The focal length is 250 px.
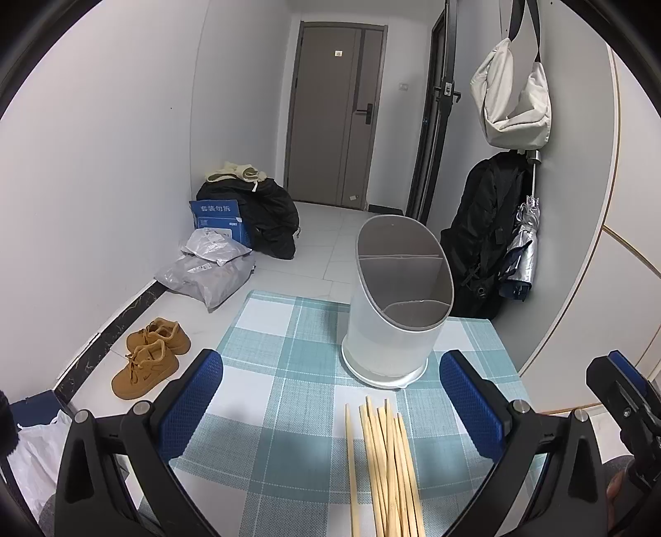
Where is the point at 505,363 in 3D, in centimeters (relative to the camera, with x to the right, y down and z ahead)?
(27.7, 12.9, 31.9)

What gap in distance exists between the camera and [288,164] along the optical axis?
236.6 cm

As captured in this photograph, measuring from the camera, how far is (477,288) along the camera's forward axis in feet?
1.604

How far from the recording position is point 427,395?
0.274 m

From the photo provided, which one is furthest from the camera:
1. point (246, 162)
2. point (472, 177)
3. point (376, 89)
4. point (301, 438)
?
point (376, 89)

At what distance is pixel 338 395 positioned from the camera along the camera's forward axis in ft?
0.886

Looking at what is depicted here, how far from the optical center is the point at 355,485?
0.578ft

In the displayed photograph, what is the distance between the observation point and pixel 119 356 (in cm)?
66.8

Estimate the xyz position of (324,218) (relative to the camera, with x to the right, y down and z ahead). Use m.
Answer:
(-0.047, -0.538, 2.128)

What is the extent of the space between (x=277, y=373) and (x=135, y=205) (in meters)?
0.943

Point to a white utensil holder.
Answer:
(397, 298)

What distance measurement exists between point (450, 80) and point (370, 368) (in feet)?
3.416

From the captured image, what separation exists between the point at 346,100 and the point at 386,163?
2.396 ft

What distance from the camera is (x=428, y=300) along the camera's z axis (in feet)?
0.908

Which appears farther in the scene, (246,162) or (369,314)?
(246,162)

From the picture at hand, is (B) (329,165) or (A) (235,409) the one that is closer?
(A) (235,409)

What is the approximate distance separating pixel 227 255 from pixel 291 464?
104.8 centimetres

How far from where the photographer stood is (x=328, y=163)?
2304mm

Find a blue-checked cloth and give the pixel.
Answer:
(285, 372)
